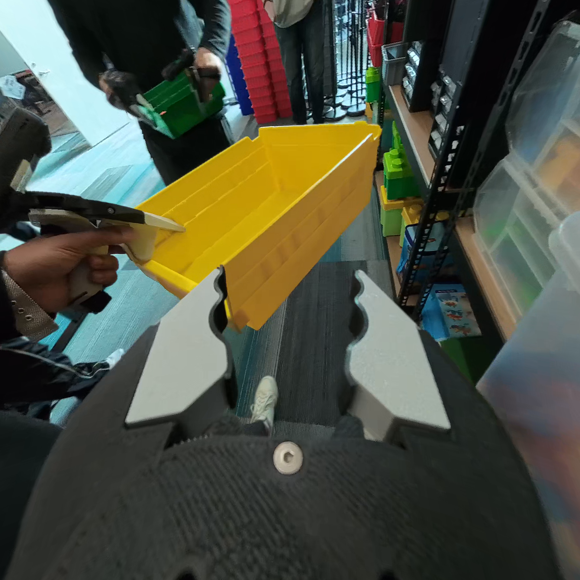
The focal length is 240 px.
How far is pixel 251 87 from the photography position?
285.3cm

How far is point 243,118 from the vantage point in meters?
3.38

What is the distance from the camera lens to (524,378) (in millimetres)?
269

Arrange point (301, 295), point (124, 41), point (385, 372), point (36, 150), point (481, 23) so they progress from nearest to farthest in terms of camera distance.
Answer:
point (385, 372)
point (36, 150)
point (481, 23)
point (124, 41)
point (301, 295)

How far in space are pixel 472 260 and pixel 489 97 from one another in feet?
1.12

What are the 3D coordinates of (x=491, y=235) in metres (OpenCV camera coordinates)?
(0.427, -0.115, 0.515)

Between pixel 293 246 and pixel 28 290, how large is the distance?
0.25 meters

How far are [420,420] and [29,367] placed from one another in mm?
1446

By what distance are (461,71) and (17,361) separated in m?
1.67

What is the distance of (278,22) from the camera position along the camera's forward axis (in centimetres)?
192.6

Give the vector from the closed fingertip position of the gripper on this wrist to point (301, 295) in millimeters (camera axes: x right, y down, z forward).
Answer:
(68, 49, 1278)

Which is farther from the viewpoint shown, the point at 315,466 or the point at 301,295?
the point at 301,295

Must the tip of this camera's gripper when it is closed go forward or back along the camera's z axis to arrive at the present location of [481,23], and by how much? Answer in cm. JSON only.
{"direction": "forward", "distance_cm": 28.1}

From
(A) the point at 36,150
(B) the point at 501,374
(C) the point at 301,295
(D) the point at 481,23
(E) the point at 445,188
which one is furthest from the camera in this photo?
(C) the point at 301,295

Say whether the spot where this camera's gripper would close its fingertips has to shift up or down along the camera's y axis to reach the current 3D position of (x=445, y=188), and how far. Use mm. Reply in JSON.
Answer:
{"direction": "up", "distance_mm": 269}

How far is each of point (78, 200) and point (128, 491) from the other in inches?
11.65

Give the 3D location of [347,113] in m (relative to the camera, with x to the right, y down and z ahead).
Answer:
(0.653, -1.989, 2.746)

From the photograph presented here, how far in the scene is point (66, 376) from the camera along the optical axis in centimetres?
111.4

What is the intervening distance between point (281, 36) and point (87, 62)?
1888 mm

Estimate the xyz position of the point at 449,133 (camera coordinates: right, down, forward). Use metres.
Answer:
(0.375, -0.368, 0.571)

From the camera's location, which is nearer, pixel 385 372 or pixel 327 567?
pixel 327 567

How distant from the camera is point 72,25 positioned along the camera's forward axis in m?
0.81

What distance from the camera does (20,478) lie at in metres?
0.19

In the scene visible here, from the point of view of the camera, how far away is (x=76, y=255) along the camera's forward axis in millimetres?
248

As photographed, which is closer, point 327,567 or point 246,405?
point 327,567

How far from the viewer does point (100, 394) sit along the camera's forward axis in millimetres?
66

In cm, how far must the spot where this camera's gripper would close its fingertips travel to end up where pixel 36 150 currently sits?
29.5
